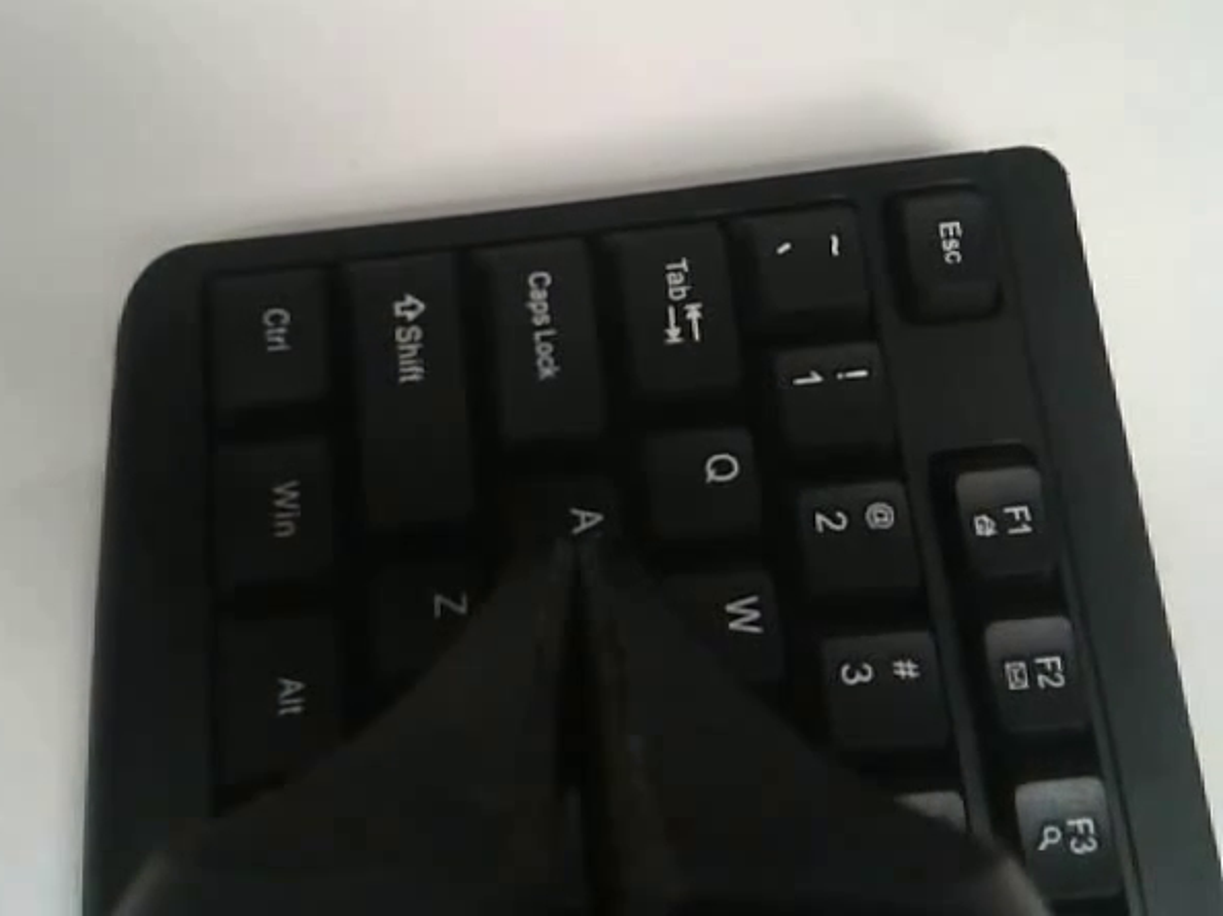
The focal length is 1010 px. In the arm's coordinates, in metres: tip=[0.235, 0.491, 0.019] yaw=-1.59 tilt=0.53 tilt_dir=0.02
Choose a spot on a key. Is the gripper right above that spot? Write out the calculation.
Key: pixel (585, 515)
Spot straight below the gripper: (572, 646)
Error right in the picture: about 0.001 m
Error up in the picture: about 0.018 m
Picture right, in the arm's axes = (cos(yaw), sin(yaw)) = (cos(-1.59), sin(-1.59)) = (-0.019, -1.000)
Picture up, in the arm's axes = (-sin(yaw), cos(yaw)) = (1.000, -0.019)
Move = error right * picture right + error up * picture up = 0.001 * (-0.019, -1.000) + 0.018 * (1.000, -0.019) = (0.018, -0.001) m
Goal = tip + move = (0.235, 0.491) + (0.018, -0.001) = (0.253, 0.490) m
Distance to move = sqrt(0.018^2 + (-0.001)^2) = 0.018 m
Lined up (within 0.02 m)? 0.018 < 0.02, so yes
